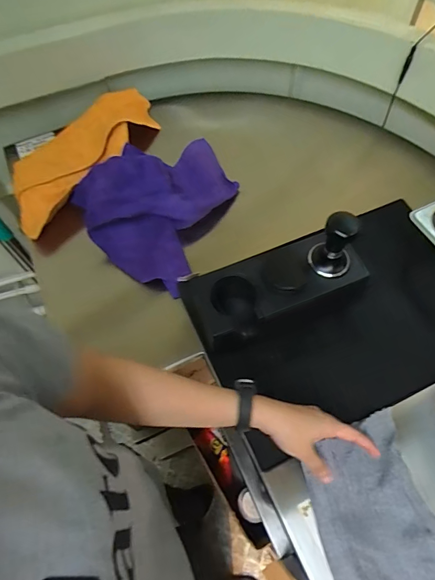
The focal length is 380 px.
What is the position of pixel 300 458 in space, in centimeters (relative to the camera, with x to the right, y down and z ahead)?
(9.4, 19.1, 43.5)

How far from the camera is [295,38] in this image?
76.2 cm

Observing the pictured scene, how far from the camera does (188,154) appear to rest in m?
0.743

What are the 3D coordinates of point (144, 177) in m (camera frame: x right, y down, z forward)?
(-0.125, -0.193, 0.651)

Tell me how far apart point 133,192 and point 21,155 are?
1.104 feet

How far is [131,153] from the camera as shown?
0.654 metres

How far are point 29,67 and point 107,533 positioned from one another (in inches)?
32.47

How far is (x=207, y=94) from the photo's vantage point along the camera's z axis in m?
0.882

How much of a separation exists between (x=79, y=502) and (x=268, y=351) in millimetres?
383

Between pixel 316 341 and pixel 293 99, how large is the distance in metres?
0.606

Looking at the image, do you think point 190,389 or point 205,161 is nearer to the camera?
point 190,389

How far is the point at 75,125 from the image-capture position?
0.775 m

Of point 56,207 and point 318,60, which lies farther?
point 318,60

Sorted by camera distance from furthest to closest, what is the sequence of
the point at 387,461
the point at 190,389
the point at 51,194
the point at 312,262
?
the point at 51,194
the point at 312,262
the point at 387,461
the point at 190,389

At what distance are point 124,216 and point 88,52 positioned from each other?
0.394 metres

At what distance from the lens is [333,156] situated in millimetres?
957

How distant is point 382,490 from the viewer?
0.462m

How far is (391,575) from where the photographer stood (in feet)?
1.384

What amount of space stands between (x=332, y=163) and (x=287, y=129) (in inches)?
5.65

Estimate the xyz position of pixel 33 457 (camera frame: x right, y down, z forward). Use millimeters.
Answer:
(-99, 90, 208)

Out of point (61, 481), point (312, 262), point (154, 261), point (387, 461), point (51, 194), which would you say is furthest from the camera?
point (51, 194)

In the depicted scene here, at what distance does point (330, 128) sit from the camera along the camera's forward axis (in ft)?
2.947
